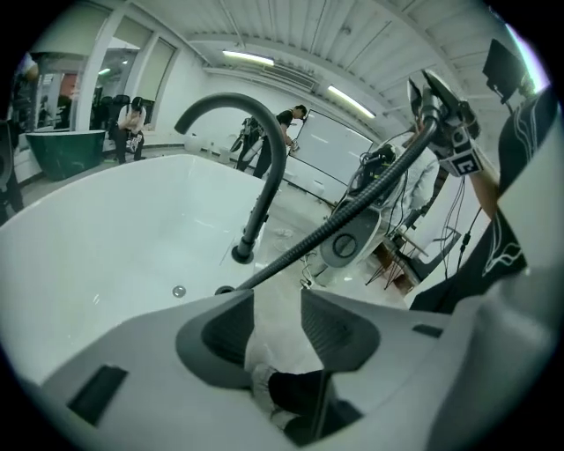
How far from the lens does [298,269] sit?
116.6cm

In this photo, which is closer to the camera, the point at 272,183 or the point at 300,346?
the point at 272,183

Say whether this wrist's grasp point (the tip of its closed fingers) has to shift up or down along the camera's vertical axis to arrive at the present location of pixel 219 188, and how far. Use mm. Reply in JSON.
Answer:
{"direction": "up", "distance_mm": 316}

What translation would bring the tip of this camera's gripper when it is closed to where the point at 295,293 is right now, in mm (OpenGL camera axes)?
(119, -474, -840)

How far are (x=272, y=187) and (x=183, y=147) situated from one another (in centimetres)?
434.6

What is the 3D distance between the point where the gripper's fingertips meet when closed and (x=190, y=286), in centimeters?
66.7

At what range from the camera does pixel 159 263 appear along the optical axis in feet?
1.782

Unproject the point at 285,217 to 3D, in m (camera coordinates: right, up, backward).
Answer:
(0.099, 0.121, -1.926)

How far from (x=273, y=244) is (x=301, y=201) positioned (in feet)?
6.087

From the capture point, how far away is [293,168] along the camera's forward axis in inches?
141.46

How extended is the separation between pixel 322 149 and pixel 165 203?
2179 mm

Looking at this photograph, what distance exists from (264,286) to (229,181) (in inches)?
31.08

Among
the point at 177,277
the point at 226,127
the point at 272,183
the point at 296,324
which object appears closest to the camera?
the point at 272,183

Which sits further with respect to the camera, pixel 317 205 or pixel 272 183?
pixel 317 205

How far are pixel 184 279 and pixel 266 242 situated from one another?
2.655 ft

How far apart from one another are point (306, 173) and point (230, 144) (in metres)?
2.211

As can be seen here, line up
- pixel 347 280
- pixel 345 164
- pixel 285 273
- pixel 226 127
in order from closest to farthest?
pixel 285 273
pixel 347 280
pixel 345 164
pixel 226 127

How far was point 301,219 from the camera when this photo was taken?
6.856 ft

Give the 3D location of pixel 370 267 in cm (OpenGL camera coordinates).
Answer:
(140.0, -64.5, -175.0)

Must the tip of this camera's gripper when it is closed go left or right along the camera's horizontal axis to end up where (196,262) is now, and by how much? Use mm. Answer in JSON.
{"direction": "left", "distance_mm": 473}

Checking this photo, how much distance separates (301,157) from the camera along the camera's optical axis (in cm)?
205.3

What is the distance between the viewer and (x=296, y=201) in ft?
9.062

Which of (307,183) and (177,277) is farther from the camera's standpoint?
(307,183)

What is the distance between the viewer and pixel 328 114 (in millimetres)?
2771

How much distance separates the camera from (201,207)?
909mm

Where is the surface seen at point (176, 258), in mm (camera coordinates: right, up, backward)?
(-567, -184, -617)

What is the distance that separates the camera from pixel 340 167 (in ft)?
6.455
